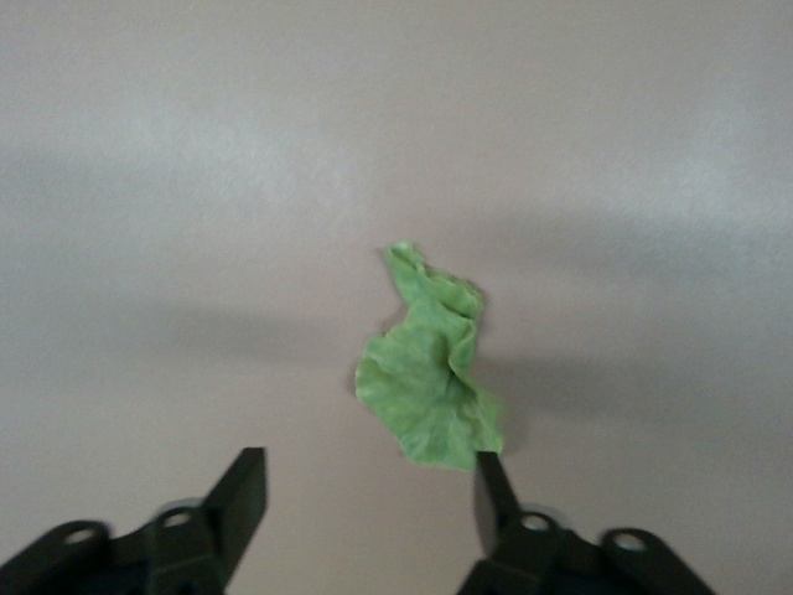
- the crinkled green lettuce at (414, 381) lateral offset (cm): 1.9 to the right
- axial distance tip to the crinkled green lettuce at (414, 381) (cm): 13.7
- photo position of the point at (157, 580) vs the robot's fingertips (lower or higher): lower
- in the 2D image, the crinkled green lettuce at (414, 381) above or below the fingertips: above
